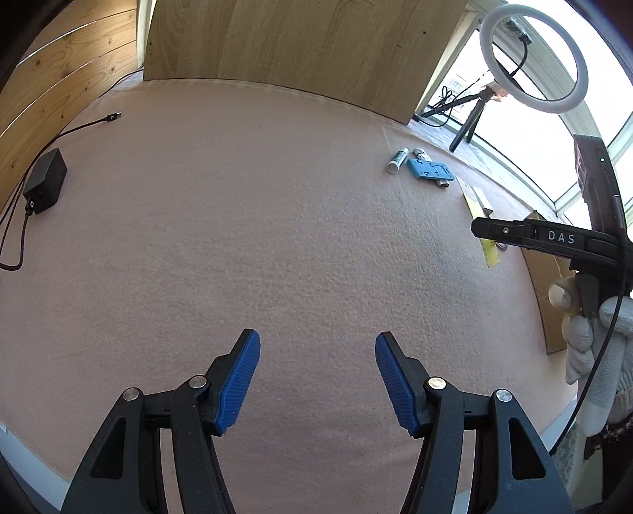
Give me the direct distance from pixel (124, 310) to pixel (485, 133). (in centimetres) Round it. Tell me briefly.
approx 90 cm
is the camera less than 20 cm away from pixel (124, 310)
yes
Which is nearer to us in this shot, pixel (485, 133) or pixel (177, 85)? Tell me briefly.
Pretty sure it's pixel (177, 85).
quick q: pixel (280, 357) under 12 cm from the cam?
no
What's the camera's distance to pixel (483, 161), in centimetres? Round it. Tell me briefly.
It's about 50 cm away.
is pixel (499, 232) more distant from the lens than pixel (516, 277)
no
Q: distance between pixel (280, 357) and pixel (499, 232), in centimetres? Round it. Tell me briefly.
Approximately 20 cm.
